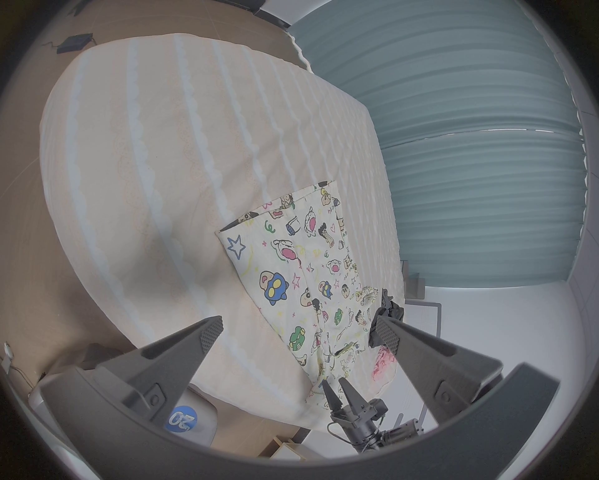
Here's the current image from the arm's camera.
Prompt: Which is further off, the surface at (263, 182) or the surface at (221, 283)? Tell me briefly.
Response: The surface at (263, 182), it's more distant.

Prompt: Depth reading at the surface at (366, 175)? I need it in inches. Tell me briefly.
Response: Somewhere near 26 inches.

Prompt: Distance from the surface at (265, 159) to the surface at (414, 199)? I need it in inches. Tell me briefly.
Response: My estimate is 63 inches.

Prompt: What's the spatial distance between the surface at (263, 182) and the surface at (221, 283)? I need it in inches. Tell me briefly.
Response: Looks like 6 inches.

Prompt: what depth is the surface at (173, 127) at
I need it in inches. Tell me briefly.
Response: The surface at (173, 127) sits about 5 inches away.

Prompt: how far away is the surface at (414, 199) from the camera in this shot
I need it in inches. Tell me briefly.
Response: I'd estimate 52 inches.

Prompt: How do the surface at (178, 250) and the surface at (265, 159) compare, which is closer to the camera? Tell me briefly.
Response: Should be the surface at (178, 250).

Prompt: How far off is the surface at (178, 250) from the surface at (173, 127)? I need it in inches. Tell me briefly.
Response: Close to 6 inches.

